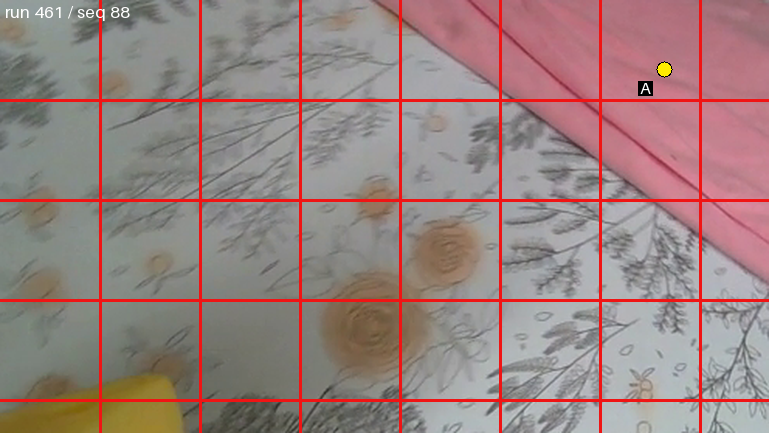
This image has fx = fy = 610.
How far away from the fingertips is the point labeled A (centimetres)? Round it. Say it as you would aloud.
Twenty-six centimetres.

